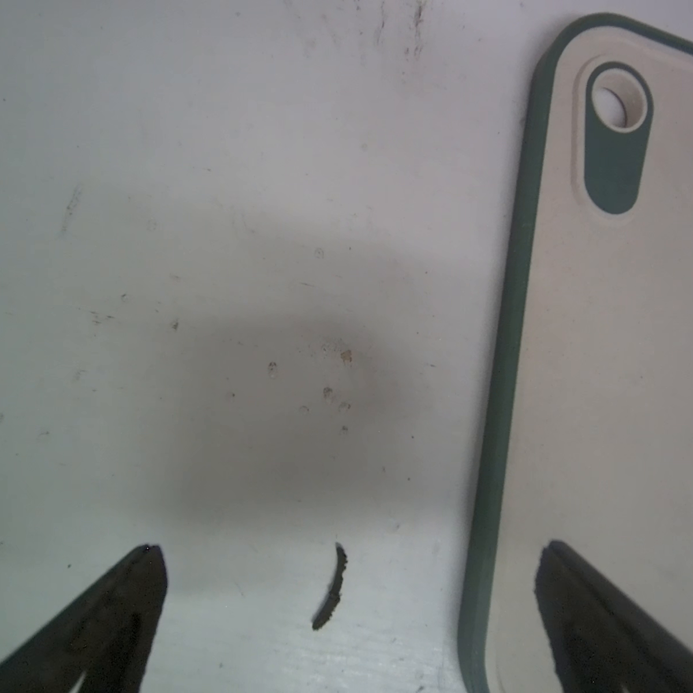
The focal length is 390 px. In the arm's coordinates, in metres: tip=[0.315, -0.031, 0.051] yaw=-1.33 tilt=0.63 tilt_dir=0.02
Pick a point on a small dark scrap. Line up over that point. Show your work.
Small dark scrap: at (325, 610)
Where the gripper would land: (335, 512)
Gap right in the picture ≈ -0.003 m
Gap up in the picture ≈ -0.030 m
Picture right, in the arm's axes = (cos(yaw), sin(yaw)) = (cos(-1.33), sin(-1.33)) = (0.238, -0.971)
Picture up, in the arm's axes = (-sin(yaw), cos(yaw)) = (0.971, 0.238)
Move = gap right × picture right + gap up × picture up = -0.003 × (0.238, -0.971) + (-0.030) × (0.971, 0.238) = (-0.030, -0.004) m
Goal = tip + move = (0.315, -0.031) + (-0.030, -0.004) = (0.285, -0.035) m
Distance to move = √((-0.030)² + (-0.004)²) = 0.030 m
Already lined up (within 0.02 m)? 0.030 ≥ 0.02, so no
